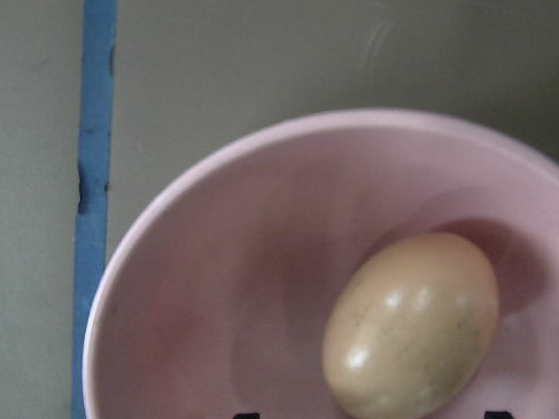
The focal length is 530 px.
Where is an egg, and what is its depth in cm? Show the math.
Location: (411, 325)
Opposite edges: (351, 416), (468, 241)
Size in pixels = √((468 - 351)² + (416 - 241)²) = 211 px
Physical size ≈ 5.8 cm
Depth = focal length × physical size / size in pixels = 530 × 5.8 / 211 = 14.6 cm
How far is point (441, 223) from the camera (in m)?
0.153
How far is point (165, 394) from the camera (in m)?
0.148
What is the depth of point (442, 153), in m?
0.119
